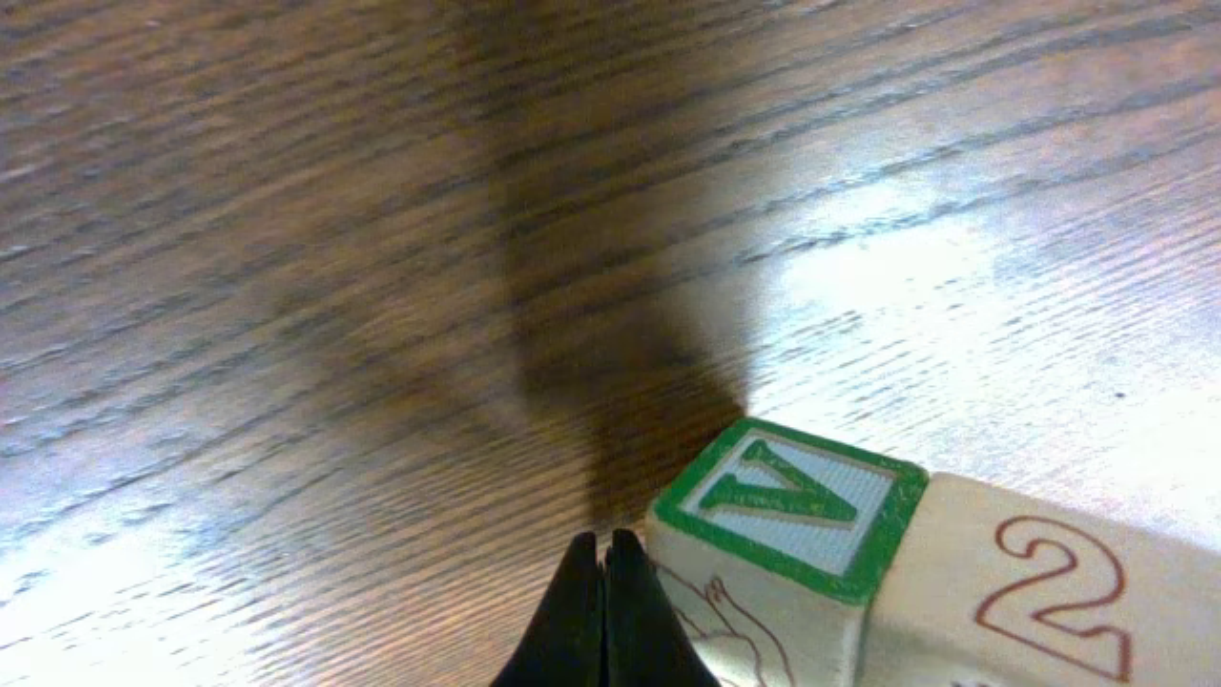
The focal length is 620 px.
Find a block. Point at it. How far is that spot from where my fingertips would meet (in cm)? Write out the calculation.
Where the fingertips would meet: at (606, 564), depth ≈ 9.5 cm
Block: at (777, 521), depth ≈ 8.5 cm
Forward = object depth − fingertip depth = 8.5 − 9.5 = -1.0 cm
Right of the fingertips ≈ 2.3 cm
Down from the fingertips ≈ -1.0 cm
Total distance = √(forward² + right² + down²) = √((-1.0)² + 2.3² + (-1.0)²) = 2.7 cm
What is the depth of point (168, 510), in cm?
7.9
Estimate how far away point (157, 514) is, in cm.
7.9
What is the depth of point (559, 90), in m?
0.075
